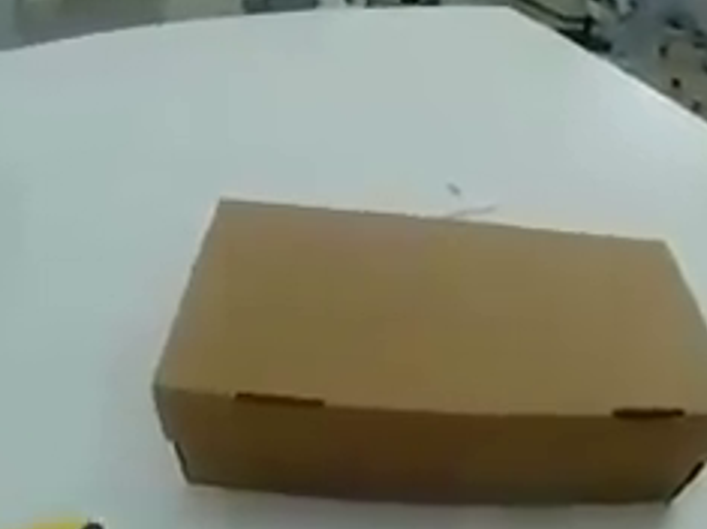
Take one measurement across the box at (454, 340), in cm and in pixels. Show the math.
Real size ~ 16.8 cm
Endpoints: (440, 500), (465, 222)
Size in pixels = sqrt((465 - 440)**2 + (500 - 222)**2) = 279 px
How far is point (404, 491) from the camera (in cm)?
33.3
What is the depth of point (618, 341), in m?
0.341
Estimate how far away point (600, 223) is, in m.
0.603
